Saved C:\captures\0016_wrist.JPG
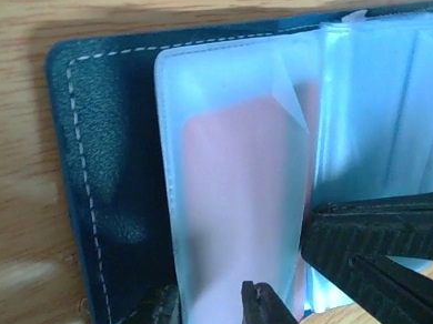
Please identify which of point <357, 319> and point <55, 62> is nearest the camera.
point <55, 62>
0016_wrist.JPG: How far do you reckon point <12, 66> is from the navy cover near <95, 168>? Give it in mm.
25 mm
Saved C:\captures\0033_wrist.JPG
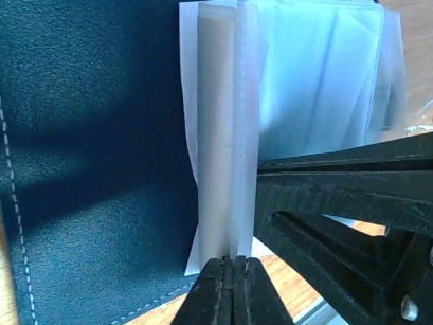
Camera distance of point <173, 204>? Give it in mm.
137 mm
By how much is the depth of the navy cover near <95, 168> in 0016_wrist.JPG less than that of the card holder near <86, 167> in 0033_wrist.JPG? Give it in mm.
24 mm
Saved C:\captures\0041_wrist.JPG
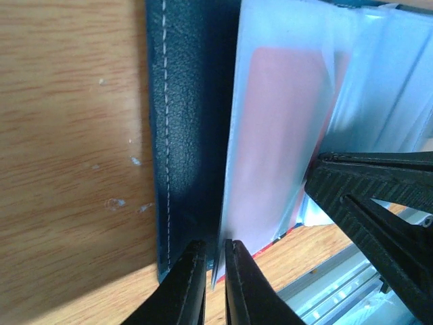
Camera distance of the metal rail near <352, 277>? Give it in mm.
237 mm
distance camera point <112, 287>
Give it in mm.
91 mm
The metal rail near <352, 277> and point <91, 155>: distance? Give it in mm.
254 mm
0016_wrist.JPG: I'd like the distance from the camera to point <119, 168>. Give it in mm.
92 mm
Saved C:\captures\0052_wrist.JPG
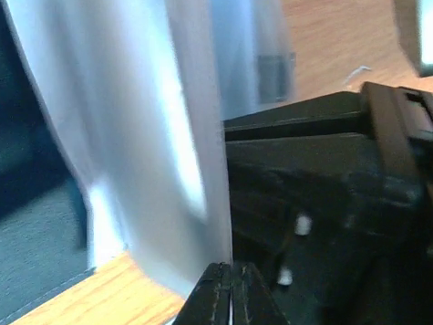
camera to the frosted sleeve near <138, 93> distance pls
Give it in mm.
111 mm
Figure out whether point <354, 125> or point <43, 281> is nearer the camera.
point <354, 125>
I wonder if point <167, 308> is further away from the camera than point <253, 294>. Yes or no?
yes
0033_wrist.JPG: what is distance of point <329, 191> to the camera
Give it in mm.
120 mm
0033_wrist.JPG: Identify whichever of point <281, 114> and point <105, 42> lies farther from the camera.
point <281, 114>
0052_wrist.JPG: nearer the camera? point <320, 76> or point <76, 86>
point <76, 86>
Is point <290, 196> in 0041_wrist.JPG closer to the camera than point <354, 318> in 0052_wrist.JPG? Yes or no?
no
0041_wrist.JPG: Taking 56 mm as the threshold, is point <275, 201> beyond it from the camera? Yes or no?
yes
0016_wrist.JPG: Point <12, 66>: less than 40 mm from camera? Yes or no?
no
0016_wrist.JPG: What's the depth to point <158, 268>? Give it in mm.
104 mm
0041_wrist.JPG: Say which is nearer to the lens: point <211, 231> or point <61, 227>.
point <61, 227>
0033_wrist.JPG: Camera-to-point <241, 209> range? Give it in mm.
133 mm
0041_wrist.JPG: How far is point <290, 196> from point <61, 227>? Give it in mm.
88 mm
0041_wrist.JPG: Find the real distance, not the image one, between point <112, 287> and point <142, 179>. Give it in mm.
42 mm
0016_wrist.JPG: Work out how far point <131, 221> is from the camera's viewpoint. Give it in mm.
97 mm
